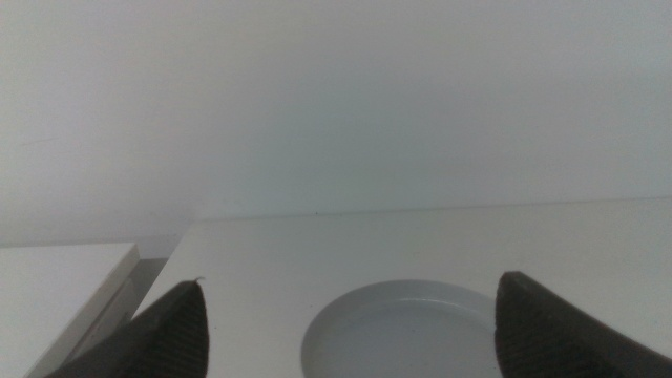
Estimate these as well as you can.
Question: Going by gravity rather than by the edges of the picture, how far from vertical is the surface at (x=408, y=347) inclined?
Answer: 88 deg

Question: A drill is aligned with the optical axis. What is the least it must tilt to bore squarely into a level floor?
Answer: 69 deg

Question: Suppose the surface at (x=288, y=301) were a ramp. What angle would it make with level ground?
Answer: 0 deg

